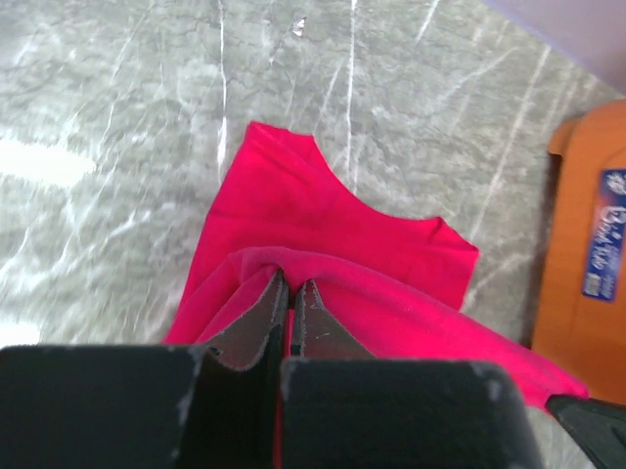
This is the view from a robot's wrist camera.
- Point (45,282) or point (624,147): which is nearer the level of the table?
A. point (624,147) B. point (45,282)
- B. point (45,282)
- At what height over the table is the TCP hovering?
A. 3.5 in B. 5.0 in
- B. 5.0 in
